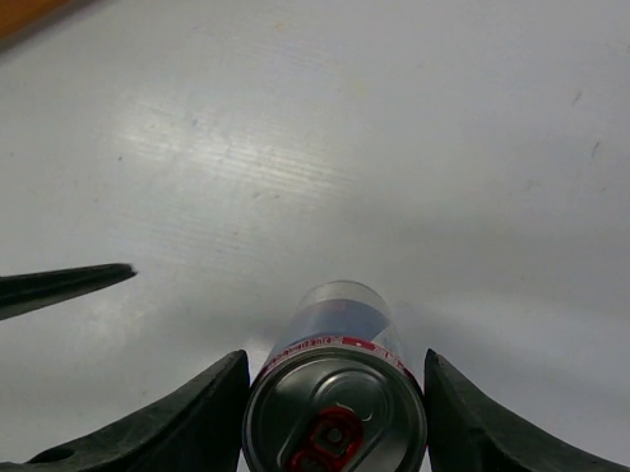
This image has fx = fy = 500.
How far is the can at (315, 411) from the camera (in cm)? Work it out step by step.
True size ≈ 4.6 cm
Edges: (242, 440), (411, 374)
Size in the image = √((411 − 242)² + (440 − 374)²) = 181 px
Distance from the camera = focal length × true size / size in the image = 500 × 4.6 / 181 = 12.7 cm
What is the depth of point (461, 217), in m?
0.358
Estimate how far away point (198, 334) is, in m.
0.383
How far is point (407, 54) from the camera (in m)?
0.349
